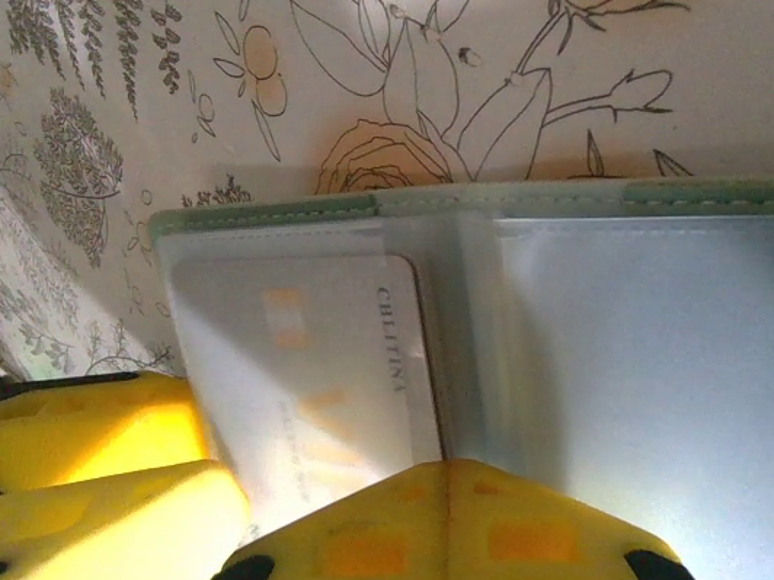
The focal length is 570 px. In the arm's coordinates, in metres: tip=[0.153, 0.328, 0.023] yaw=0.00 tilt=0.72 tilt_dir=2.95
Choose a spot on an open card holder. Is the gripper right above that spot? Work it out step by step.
Open card holder: pixel (669, 349)
Spot straight below the gripper: (488, 459)
Error right in the image: about 0.030 m
Error up in the image: about 0.031 m
Image right, in the arm's axes = (cos(yaw), sin(yaw)) = (cos(0.00), sin(0.00)) = (1.000, 0.000)
Image up, in the arm's axes = (-sin(yaw), cos(yaw)) = (0.000, 1.000)
Move = error right * image right + error up * image up = 0.030 * (1.000, 0.000) + 0.031 * (0.000, 1.000) = (0.030, 0.031) m
Target = tip + move = (0.153, 0.328) + (0.030, 0.031) = (0.183, 0.359) m
Length of the move = sqrt(0.030^2 + 0.031^2) = 0.043 m
Lined up (within 0.02 m)? 0.043 >= 0.02, so no
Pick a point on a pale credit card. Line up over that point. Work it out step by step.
Pale credit card: pixel (306, 364)
Spot straight below the gripper: (488, 459)
Error right in the image: about -0.029 m
Error up in the image: about 0.016 m
Image right, in the arm's axes = (cos(yaw), sin(yaw)) = (cos(0.00), sin(0.00)) = (1.000, 0.000)
Image up, in the arm's axes = (-sin(yaw), cos(yaw)) = (0.000, 1.000)
Move = error right * image right + error up * image up = -0.029 * (1.000, 0.000) + 0.016 * (0.000, 1.000) = (-0.029, 0.016) m
Target = tip + move = (0.153, 0.328) + (-0.029, 0.016) = (0.124, 0.344) m
Length of the move = sqrt((-0.029)^2 + 0.016^2) = 0.033 m
Already lined up (within 0.02 m)? 0.033 >= 0.02, so no
